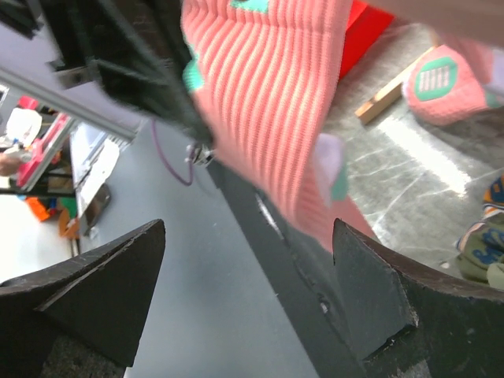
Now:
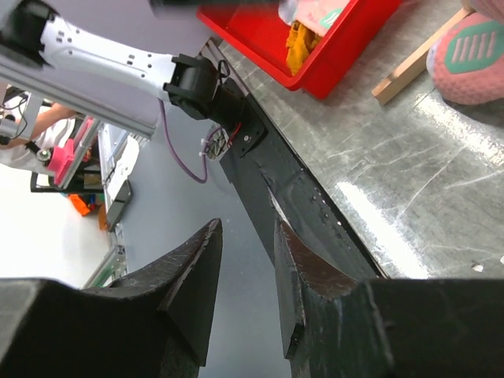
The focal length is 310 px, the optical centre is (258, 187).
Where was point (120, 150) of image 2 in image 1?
[97, 153]
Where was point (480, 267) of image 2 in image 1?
[447, 264]
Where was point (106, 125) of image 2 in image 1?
[81, 127]
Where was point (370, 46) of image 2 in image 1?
[353, 70]
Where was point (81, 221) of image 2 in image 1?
[39, 227]
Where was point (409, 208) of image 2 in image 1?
[387, 214]
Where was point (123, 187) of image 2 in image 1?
[100, 191]
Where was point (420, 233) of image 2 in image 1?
[397, 236]
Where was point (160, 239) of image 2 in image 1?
hidden
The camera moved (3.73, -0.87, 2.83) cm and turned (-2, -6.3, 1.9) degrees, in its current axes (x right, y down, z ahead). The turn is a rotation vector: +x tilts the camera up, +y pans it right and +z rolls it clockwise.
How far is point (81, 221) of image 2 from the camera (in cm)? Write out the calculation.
Match in image 1: (39, 227)
Lens distortion: small
Without the rotation = (39, 227) rotated by (2, 6.3, -1.9) degrees = (88, 220)
Disparity in x = 88 - 81 = 7 px, too small to triangulate
Depth ~ 258.7 cm
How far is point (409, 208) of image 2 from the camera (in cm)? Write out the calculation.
Match in image 1: (387, 214)
Lens distortion: small
Without the rotation = (387, 214) rotated by (2, 6.3, -1.9) degrees = (429, 199)
Disparity in x = 429 - 409 = 20 px
Pixels from centre = 429 - 258 = 171 px
Depth = (focal length * move right - pixels from centre * move ahead) / disparity = (310 * 3.73 - 171 * 2.83) / 20 = (1156.3 - 483.93) / 20 = 672.37 / 20 = 33.6 cm
